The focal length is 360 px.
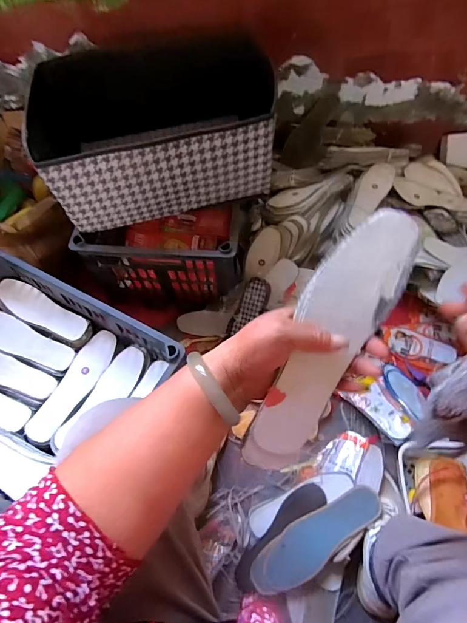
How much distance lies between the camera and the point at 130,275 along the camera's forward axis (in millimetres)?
846

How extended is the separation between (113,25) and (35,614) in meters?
0.999

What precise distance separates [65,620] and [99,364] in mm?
525

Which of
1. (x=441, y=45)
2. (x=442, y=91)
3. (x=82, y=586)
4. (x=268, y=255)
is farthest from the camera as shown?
(x=442, y=91)

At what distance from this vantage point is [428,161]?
0.977 metres

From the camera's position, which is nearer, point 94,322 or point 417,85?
point 94,322

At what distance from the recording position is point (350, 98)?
1.008 meters

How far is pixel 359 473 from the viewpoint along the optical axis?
74.8 cm

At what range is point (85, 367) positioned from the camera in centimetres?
71.7

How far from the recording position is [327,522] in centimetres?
69.1

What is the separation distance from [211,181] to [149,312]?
391 millimetres

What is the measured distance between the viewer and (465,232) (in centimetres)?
88.1

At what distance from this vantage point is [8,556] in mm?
237

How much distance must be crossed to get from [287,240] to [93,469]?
641 mm

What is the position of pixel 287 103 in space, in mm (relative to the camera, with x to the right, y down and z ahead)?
(151, -584, 1002)

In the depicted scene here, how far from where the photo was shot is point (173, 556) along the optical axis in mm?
367

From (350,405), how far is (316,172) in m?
0.563

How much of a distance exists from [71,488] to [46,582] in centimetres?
5.9

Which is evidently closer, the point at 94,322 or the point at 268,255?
the point at 94,322

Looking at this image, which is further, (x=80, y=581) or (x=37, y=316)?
(x=37, y=316)

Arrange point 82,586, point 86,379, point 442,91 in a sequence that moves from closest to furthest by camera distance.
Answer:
point 82,586 < point 86,379 < point 442,91

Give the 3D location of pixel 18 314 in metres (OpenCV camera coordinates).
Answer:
(-0.459, 0.007, 0.761)

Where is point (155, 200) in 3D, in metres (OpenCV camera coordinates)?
(-0.151, -0.216, 0.692)
